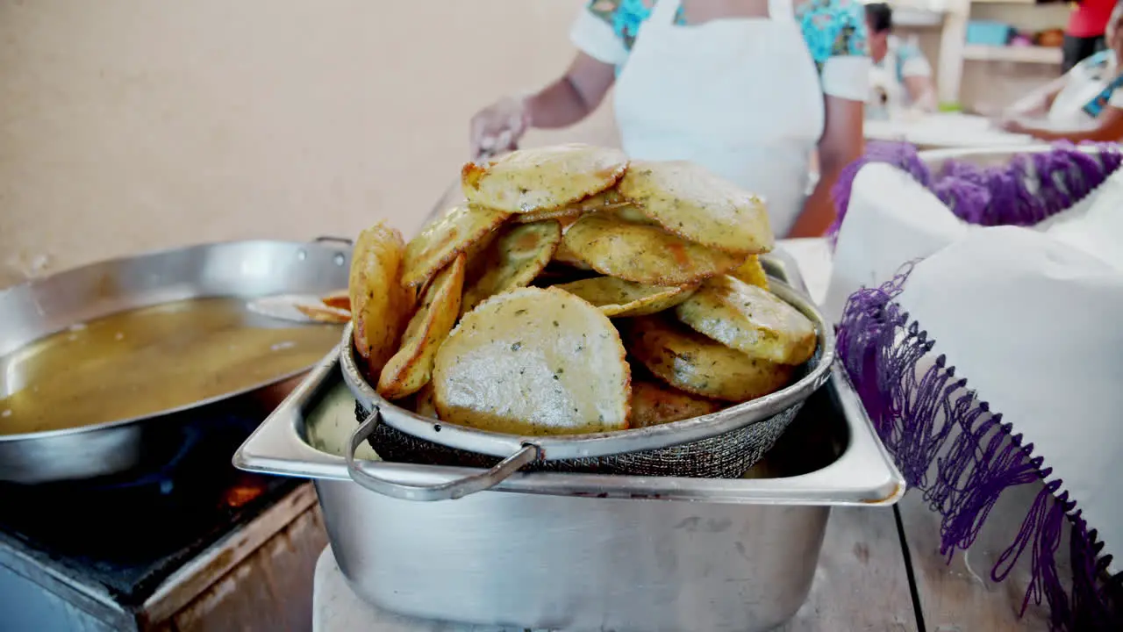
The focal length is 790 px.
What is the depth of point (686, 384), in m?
0.422
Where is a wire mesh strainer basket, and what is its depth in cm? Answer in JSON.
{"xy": [582, 451], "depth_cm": 36.0}
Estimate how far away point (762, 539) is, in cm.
38.7
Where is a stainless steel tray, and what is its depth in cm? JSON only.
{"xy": [589, 524], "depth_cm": 38.2}
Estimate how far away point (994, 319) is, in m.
0.436
